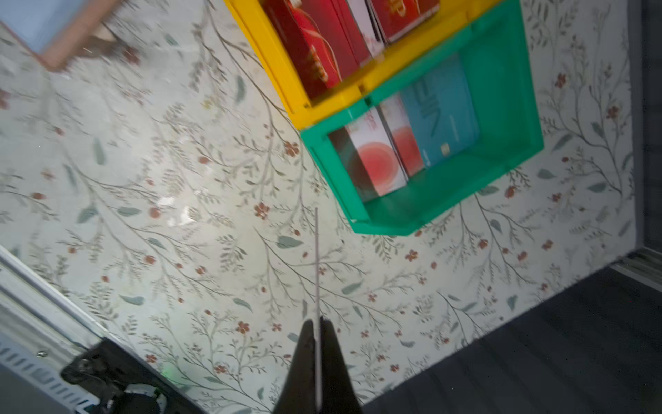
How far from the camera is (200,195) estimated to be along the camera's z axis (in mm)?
257

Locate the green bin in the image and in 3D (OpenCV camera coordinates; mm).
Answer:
(502,89), at (156, -91, 199)

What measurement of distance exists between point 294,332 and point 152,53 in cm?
34.4

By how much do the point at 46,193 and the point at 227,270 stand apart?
19.5 centimetres

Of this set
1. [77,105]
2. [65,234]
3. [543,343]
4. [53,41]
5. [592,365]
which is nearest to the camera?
[53,41]

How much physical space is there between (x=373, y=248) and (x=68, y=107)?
1.139 ft

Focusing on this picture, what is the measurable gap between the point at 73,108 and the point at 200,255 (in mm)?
177

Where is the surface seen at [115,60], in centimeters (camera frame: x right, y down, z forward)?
(-18.5, -12.0, 20.9)

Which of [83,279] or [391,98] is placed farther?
[83,279]

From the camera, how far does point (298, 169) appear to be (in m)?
0.261

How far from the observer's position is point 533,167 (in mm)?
297

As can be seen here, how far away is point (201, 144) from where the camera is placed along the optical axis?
0.790ft

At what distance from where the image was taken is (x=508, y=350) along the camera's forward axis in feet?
1.326

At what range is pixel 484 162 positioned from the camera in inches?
8.61

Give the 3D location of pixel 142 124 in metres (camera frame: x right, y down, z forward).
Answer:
(-0.175, -0.072, 0.228)

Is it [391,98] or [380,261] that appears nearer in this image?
[391,98]

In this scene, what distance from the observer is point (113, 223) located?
0.255 meters

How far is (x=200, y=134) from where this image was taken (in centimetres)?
23.7
